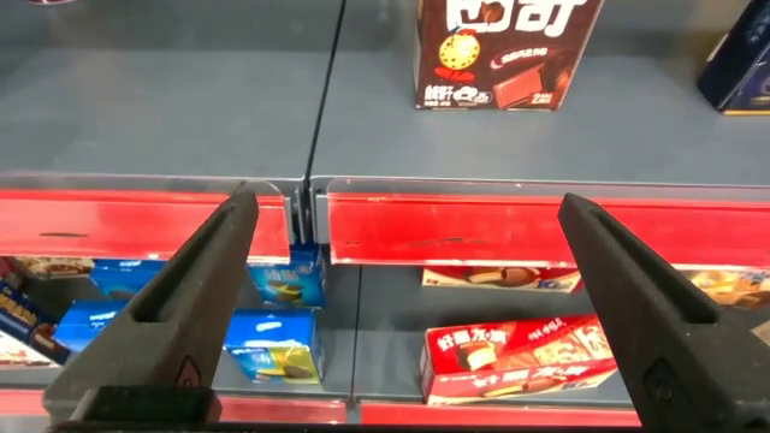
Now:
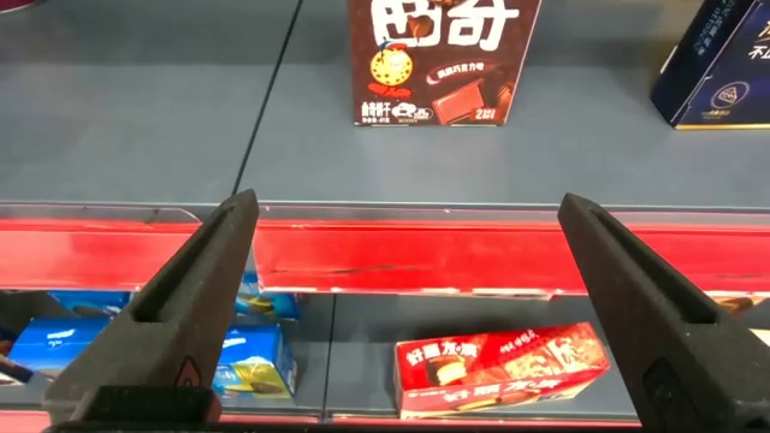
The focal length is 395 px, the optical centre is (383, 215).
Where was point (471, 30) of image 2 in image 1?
[538, 16]
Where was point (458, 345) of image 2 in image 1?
[488, 332]
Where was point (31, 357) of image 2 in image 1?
[76, 338]
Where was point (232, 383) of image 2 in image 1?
[266, 366]
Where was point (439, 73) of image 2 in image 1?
[503, 58]
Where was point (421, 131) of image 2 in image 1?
[479, 115]
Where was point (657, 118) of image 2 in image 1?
[705, 104]
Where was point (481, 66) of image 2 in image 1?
[544, 51]
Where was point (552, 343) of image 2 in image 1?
[580, 331]
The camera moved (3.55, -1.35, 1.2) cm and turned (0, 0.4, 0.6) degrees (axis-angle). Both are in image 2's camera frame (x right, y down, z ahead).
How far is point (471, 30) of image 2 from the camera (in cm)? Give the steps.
Match in image 1: (538, 16)
Lens distortion: small
Without the rotation = (538, 16) rotated by (0, -0.4, -0.6) degrees = (533, 15)
Shift in x = 533 − 471 = 62 px
Pixels from centre = 533 − 383 = 150 px
Depth = (focal length × move right − pixels from centre × move ahead) / shift = (395 × 3.55 − 150 × 1.2) / 62 = (1402.25 − 180) / 62 = 1222.25 / 62 = 19.7 cm
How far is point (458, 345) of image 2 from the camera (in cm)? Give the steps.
Match in image 1: (488, 332)
Lens distortion: small
Without the rotation = (488, 332) rotated by (0, -0.4, -0.6) degrees = (486, 331)
Shift in x = 486 − 458 = 28 px
Pixels from centre = 486 − 383 = 103 px
Depth = (focal length × move right − pixels from centre × move ahead) / shift = (395 × 3.55 − 103 × 1.2) / 28 = (1402.25 − 123.6) / 28 = 1278.65 / 28 = 45.7 cm
